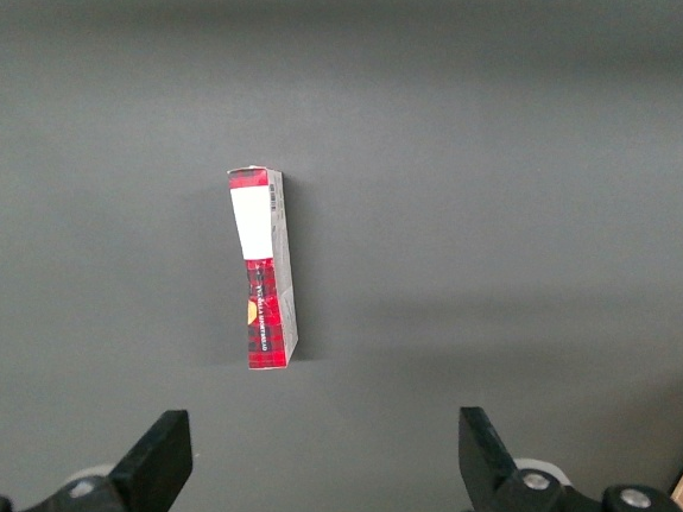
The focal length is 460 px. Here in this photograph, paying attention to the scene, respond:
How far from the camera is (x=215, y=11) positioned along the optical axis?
0.507 metres

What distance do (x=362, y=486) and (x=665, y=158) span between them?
1.782 feet

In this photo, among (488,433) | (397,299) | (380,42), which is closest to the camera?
(488,433)

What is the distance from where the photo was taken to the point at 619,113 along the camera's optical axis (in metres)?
0.509

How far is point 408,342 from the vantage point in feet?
1.836

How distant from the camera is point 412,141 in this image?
521mm

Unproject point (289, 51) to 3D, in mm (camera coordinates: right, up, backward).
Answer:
(-57, 224, -510)

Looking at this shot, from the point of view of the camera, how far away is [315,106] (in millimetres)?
519

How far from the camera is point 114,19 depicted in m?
0.511

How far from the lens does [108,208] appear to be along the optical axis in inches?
21.37

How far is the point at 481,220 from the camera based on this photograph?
1.745 feet

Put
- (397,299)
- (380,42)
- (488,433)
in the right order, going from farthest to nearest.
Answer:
(397,299) > (380,42) > (488,433)

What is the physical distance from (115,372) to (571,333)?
564 millimetres

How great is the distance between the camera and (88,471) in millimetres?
588

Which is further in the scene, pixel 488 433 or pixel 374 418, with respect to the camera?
pixel 374 418

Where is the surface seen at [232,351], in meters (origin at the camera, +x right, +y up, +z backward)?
(-0.134, -0.117, -0.568)

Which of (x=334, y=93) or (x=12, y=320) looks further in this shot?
(x=12, y=320)

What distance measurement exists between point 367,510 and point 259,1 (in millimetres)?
632

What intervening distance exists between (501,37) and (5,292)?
0.647 metres

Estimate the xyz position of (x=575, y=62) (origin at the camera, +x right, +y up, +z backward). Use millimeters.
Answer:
(258, 213, -501)

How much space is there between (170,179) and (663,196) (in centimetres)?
57.1

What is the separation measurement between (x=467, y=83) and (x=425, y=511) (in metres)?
0.540
